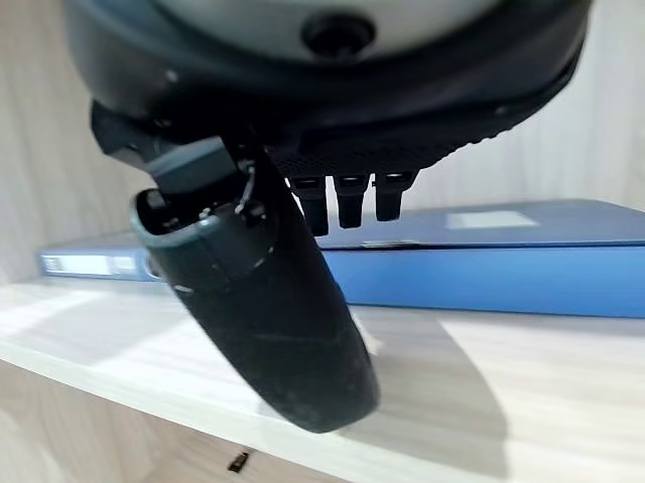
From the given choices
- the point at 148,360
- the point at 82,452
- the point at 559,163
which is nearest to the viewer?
the point at 148,360

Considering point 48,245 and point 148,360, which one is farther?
point 48,245

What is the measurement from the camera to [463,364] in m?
0.134

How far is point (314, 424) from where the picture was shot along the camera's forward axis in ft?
0.289

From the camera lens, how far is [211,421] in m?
0.133

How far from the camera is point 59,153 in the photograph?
0.407m

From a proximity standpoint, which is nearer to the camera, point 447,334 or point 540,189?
point 447,334

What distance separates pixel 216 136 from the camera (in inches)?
2.18

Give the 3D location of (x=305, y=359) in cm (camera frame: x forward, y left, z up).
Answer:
(7.4, 0.4, -2.6)

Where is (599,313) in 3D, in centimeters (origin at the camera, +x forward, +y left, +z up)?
(15.8, -14.4, -3.2)

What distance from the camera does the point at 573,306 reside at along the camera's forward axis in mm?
160

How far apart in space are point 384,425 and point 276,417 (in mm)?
42

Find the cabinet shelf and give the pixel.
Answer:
[454,404]

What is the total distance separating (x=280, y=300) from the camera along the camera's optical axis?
6.4 centimetres

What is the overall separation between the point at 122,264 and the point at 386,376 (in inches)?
11.63

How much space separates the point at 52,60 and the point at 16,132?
115mm

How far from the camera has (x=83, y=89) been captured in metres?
0.434

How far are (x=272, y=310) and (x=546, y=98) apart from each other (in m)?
0.066
